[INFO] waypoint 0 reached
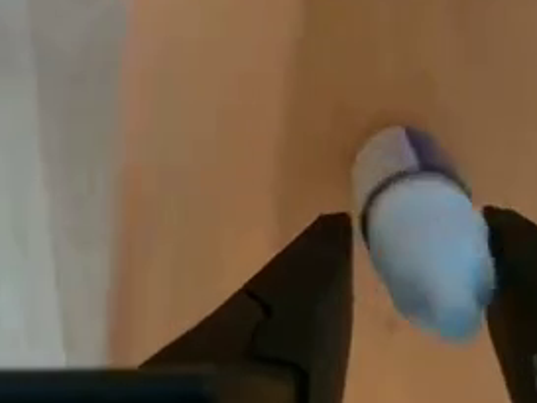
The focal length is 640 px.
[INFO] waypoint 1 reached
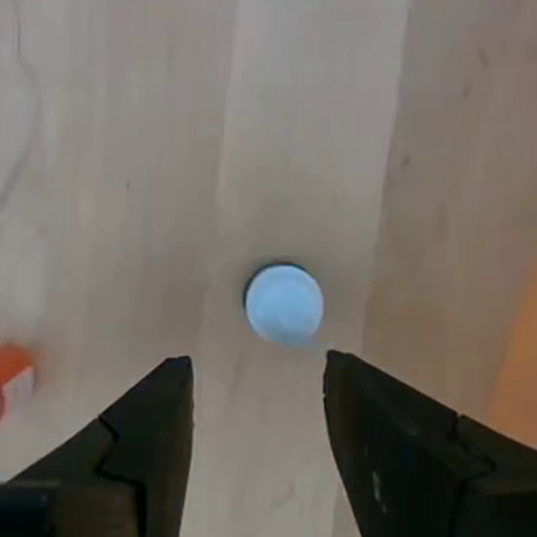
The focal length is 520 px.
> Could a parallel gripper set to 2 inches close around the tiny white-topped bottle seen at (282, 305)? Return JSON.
{"answer": true}
